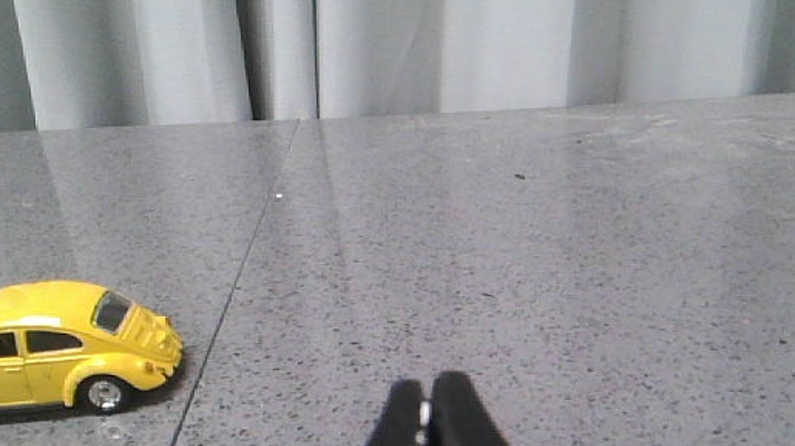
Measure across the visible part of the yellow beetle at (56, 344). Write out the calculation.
Physical span: about 4.6 cm
Edges: (54, 281), (59, 401)
Span in pixels = sqrt((59 - 54)^2 + (401 - 281)^2) = 120 px
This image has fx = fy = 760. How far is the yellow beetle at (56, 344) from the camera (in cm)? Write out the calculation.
Distance = focal length * physical span / span in pixels = 760 * 4.6 / 120 = 29.1 cm
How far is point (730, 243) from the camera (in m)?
0.407
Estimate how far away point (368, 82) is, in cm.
69.0
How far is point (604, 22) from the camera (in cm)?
69.5
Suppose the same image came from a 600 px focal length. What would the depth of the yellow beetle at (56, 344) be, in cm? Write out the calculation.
Distance = focal length * physical span / span in pixels = 600 * 4.6 / 120 = 23.0 cm
